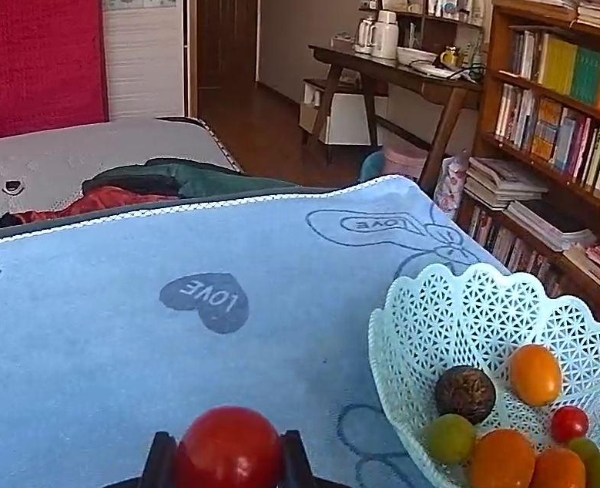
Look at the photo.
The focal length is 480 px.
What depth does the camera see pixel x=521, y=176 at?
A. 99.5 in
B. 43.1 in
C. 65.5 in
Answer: C.
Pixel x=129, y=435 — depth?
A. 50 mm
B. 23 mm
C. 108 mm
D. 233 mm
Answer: D.
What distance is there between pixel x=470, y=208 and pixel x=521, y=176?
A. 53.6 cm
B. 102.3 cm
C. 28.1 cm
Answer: C.
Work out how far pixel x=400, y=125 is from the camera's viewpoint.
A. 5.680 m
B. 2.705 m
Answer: B.
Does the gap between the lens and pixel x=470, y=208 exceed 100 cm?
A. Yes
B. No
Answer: A.
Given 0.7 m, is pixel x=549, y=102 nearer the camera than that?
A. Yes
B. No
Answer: B.
